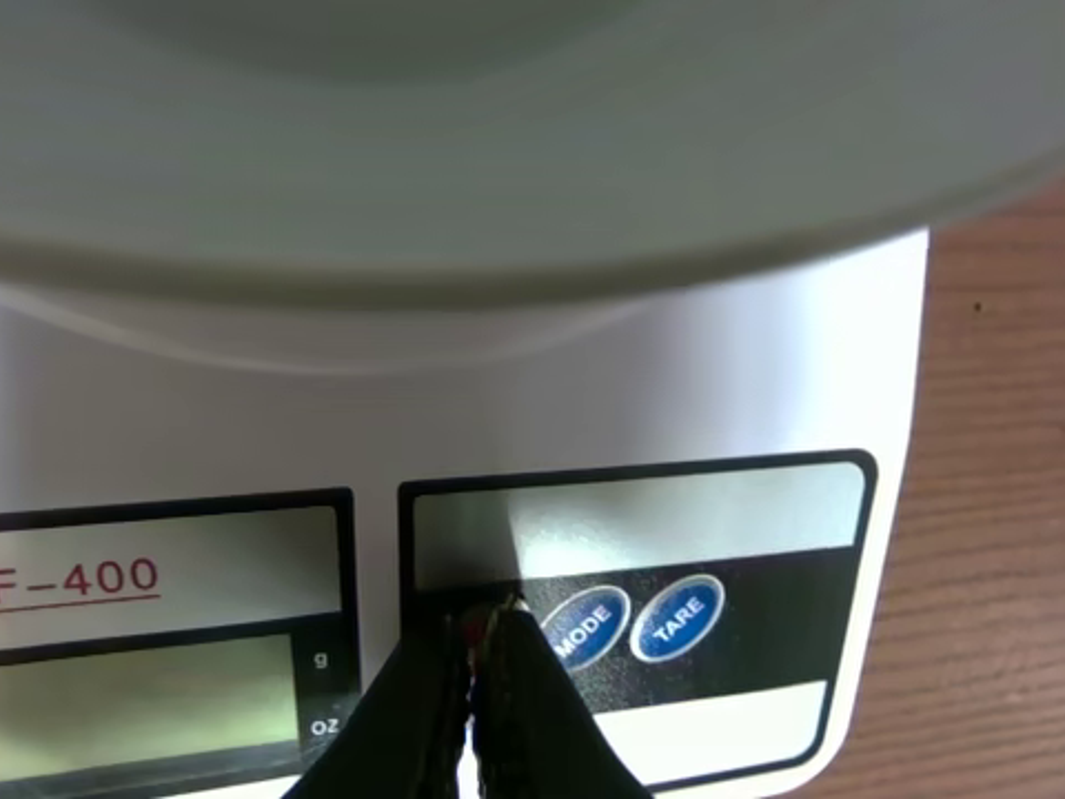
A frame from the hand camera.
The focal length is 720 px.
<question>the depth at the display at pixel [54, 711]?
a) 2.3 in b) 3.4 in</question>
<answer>b</answer>
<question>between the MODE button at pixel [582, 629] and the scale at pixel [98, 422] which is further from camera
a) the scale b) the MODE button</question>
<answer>b</answer>
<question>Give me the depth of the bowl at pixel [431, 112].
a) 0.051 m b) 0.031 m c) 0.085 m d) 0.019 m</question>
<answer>c</answer>
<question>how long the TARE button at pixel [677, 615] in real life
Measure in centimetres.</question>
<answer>1.6 cm</answer>
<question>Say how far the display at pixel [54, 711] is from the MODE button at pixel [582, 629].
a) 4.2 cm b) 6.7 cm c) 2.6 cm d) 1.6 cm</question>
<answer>b</answer>
